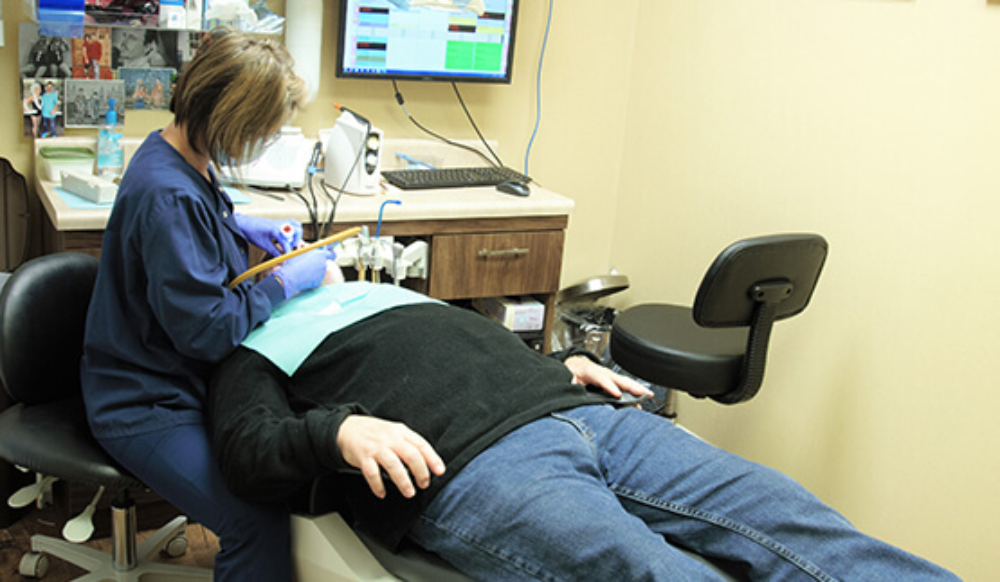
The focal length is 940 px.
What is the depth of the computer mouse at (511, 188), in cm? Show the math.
Edge pixels: (496, 186), (530, 190)
Real span: about 9.9 cm
Span in pixels = sqrt((530 - 496)^2 + (190 - 186)^2) = 34 px
Distance from the camera = focal length * real span / span in pixels = 940 * 9.9 / 34 = 273.7 cm
